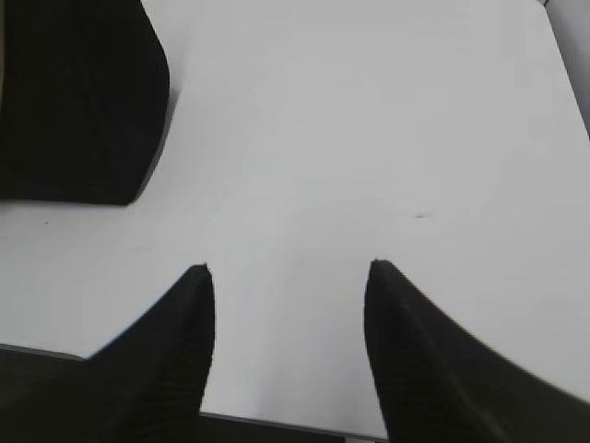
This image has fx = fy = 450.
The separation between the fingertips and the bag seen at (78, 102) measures 0.263 m.
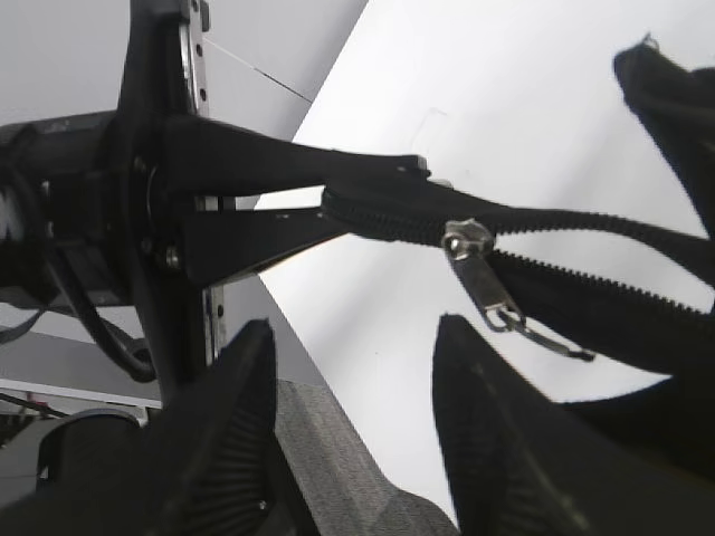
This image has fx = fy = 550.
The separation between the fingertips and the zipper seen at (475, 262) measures 0.036 m.
